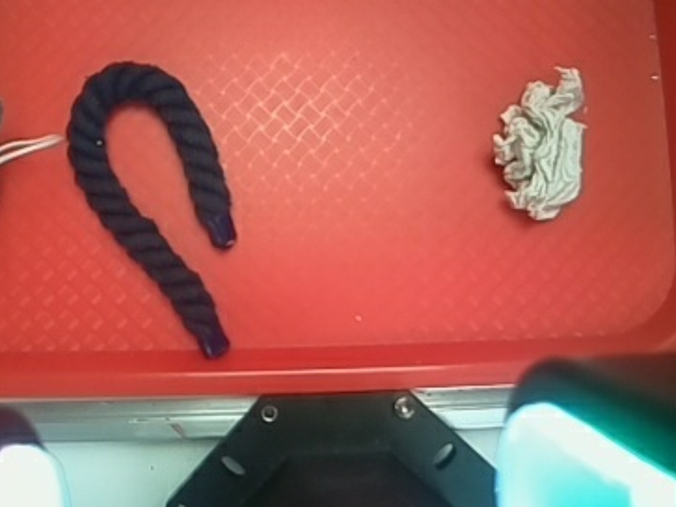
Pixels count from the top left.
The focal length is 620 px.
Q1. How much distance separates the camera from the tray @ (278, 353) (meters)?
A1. 0.279

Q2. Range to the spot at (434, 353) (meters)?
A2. 0.282

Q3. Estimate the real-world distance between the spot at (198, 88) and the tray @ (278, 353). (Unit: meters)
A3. 0.128

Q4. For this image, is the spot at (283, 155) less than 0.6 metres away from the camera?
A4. yes

